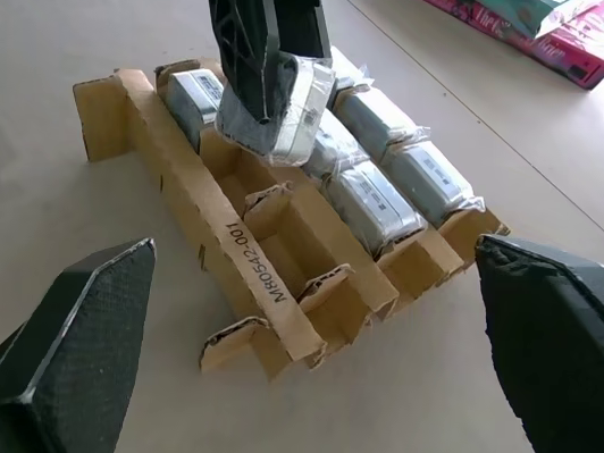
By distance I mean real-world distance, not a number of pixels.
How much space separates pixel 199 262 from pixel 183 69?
10.5 centimetres

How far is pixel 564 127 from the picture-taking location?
40.1 cm

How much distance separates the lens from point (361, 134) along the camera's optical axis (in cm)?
26.4

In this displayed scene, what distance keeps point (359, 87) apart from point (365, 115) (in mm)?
21

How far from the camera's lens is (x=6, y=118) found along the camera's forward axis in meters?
0.264

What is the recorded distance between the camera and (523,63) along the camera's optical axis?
452 mm

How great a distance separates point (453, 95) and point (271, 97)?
269 millimetres

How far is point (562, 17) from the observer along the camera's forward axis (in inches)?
17.23

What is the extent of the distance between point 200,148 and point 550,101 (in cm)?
34.8

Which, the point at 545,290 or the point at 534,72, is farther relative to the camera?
the point at 534,72

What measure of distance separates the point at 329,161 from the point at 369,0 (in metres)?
0.309

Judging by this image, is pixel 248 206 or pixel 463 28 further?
pixel 463 28

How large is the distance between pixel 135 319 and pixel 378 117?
0.203 meters

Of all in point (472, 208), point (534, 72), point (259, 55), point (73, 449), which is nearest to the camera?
point (73, 449)

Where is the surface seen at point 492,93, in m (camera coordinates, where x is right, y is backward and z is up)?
(0.169, -0.407, 0.118)

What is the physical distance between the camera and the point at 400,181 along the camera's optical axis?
9.93 inches

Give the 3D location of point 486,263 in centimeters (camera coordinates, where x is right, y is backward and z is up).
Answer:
(3.8, -9.5, -0.8)

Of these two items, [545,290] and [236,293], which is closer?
[545,290]

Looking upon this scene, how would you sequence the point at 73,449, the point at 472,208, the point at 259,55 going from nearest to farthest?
1. the point at 73,449
2. the point at 259,55
3. the point at 472,208

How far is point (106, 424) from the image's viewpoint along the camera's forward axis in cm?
7.1

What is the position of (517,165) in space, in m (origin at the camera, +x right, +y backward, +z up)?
(0.165, -0.355, 0.047)

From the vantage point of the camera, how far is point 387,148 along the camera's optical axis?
255mm

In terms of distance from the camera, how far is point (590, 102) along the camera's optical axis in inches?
17.13
